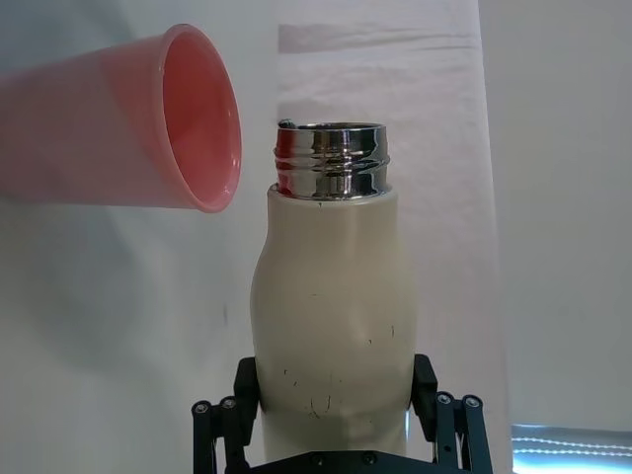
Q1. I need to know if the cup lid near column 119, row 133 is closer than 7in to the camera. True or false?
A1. True

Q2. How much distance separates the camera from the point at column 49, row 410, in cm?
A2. 17.1

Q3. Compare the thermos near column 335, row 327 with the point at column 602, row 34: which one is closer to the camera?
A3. thermos near column 335, row 327

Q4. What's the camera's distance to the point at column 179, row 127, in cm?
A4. 17.6

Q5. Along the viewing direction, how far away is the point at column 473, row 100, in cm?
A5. 57.4

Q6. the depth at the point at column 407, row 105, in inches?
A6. 23.1

